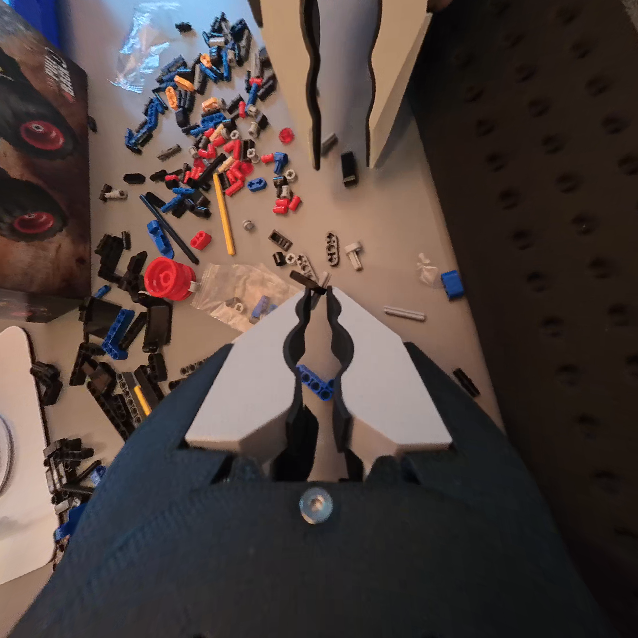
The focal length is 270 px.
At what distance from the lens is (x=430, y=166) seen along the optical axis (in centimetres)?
16.2

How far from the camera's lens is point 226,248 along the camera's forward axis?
208 millimetres

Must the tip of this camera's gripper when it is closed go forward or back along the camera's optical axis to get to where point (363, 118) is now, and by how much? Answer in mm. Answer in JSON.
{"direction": "forward", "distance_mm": 32}

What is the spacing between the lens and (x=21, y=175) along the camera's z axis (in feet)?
0.714

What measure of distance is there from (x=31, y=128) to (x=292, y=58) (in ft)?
0.856

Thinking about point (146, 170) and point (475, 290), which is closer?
point (475, 290)

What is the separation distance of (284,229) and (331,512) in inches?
7.03

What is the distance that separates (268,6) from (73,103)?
0.286 metres

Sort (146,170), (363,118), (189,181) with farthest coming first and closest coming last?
(146,170) > (189,181) > (363,118)

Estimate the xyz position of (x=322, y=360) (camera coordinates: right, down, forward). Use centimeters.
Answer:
(0.2, 2.7, 17.4)

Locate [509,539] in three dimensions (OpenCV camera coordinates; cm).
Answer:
(3.4, 3.9, 4.8)

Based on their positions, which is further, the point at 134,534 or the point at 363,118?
the point at 363,118

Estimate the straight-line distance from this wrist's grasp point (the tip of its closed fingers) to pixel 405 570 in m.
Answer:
0.123

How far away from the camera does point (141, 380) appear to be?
0.210m

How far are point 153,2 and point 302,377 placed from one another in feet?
1.325

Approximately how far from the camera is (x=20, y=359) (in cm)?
26.8

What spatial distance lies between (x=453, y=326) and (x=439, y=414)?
96 mm

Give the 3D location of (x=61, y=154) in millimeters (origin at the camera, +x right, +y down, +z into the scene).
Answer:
(-240, -153, 250)

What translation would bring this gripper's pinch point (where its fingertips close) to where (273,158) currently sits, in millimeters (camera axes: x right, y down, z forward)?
(-34, -104, 47)

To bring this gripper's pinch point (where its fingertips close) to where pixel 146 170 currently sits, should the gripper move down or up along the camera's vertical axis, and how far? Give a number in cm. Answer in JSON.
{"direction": "up", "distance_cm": 12.1}

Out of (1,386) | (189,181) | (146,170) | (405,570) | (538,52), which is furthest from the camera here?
(1,386)

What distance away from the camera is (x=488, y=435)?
0.214 ft

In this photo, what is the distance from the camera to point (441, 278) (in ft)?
0.508

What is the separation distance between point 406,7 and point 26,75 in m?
0.332

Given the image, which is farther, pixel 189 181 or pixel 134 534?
pixel 189 181

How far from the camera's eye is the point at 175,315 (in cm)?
21.6

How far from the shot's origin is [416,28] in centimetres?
11.2
